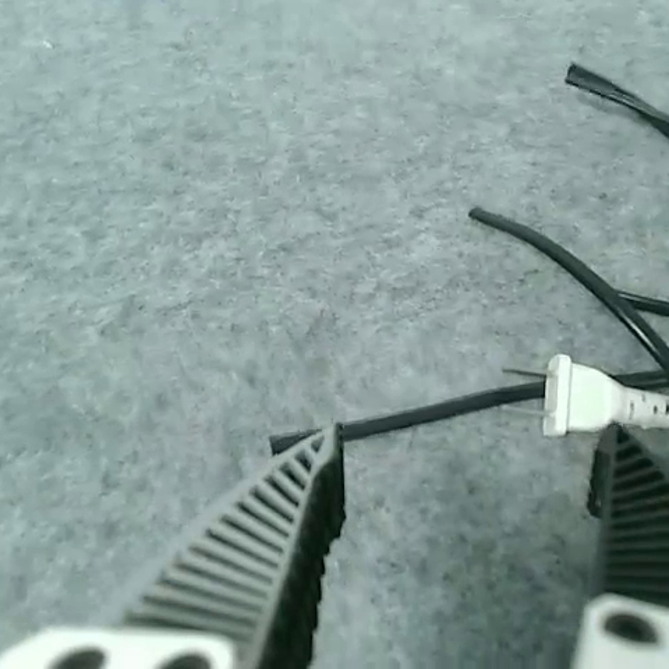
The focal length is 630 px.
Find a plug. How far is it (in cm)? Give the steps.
Position in the image: (583, 400)
Edges: (545, 395), (664, 395)
Apparent size = 664 - 545 = 119 px
Actual size ~ 3.8 cm
Distance = focal length * actual size / apparent size = 630 * 3.8 / 119 = 20.1 cm
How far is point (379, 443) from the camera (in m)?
0.199
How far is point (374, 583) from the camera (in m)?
0.176
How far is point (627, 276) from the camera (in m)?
0.234
